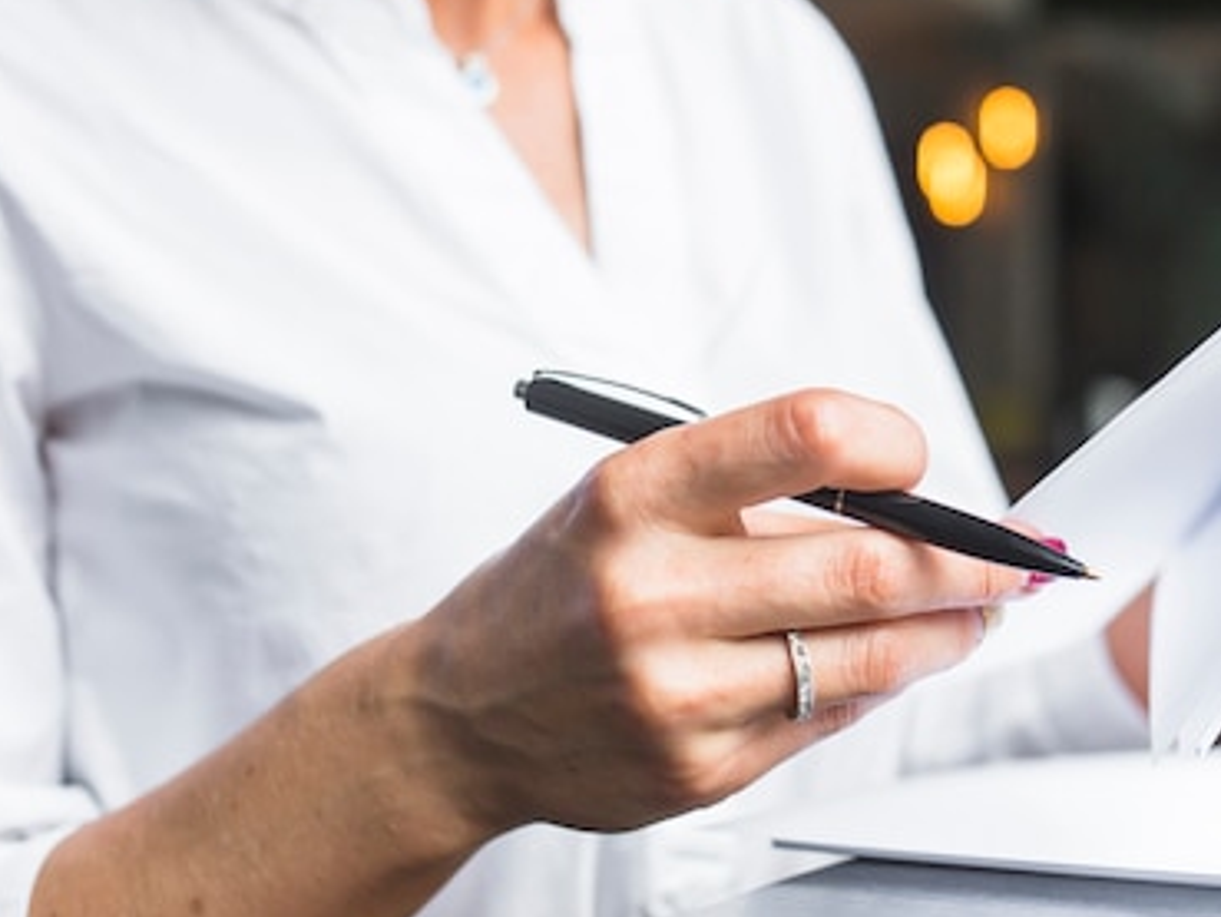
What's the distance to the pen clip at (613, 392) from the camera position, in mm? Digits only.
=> 725
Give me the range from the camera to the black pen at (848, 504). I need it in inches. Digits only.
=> 27
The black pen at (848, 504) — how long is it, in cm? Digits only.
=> 13
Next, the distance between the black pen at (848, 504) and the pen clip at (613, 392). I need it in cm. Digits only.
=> 6
